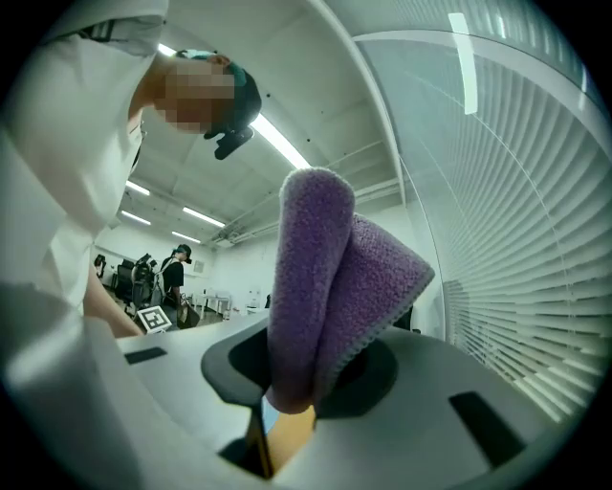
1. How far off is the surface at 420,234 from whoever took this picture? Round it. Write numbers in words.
One hundred thirty-eight centimetres.
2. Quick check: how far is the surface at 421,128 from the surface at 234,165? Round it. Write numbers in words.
Three hundred sixty-four centimetres.
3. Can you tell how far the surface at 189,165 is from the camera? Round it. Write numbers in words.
Two hundred eighty-two centimetres.
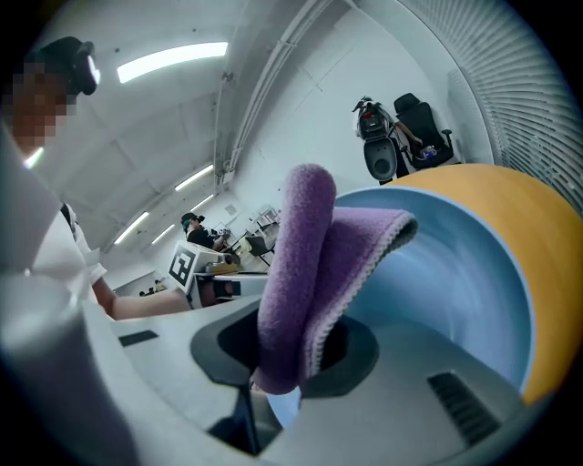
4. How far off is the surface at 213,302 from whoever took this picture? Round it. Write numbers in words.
Seventeen centimetres.
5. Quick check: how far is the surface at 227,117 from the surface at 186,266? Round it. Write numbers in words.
Four hundred forty centimetres.
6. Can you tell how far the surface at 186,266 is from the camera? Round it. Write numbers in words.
Seventeen centimetres.
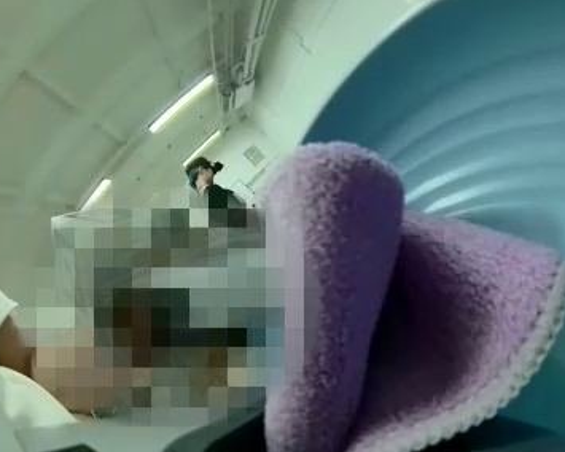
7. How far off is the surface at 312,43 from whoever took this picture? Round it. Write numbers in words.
Three hundred twenty-three centimetres.
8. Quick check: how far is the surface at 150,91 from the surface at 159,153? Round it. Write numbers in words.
One hundred ninety-six centimetres.
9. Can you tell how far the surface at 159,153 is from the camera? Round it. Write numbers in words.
Five hundred sixty-nine centimetres.
